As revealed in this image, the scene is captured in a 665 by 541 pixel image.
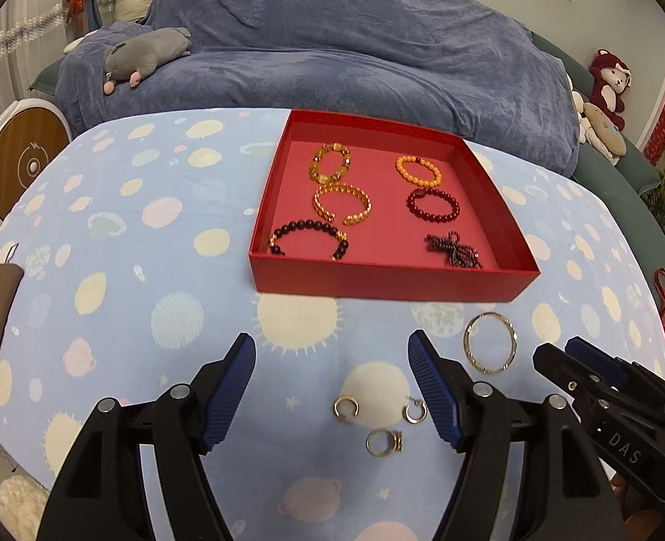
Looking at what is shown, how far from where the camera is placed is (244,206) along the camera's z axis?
268mm

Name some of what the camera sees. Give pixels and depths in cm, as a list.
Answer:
- table (149, 247): 22.5 cm
- red tray (389, 280): 19.8 cm

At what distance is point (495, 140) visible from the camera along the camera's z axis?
31.45 inches

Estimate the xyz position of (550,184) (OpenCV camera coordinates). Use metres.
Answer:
(0.446, -0.170, 0.417)

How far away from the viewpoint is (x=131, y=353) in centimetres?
16.7

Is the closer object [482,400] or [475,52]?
[482,400]

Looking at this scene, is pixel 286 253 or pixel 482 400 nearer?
pixel 482 400

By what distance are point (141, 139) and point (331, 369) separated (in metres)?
0.45

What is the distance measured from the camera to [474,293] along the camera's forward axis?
0.710ft

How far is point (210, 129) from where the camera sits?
1.185 feet

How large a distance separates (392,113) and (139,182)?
2.490ft

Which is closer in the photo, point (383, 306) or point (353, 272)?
point (353, 272)

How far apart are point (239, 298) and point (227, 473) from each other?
5.20 inches

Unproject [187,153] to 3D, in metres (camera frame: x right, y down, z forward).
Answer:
(-0.199, -0.159, 0.319)

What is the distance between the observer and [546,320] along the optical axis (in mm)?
229

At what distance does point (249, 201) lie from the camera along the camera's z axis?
0.898 feet

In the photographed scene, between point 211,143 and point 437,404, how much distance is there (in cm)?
39.7

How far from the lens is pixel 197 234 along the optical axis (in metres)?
0.24
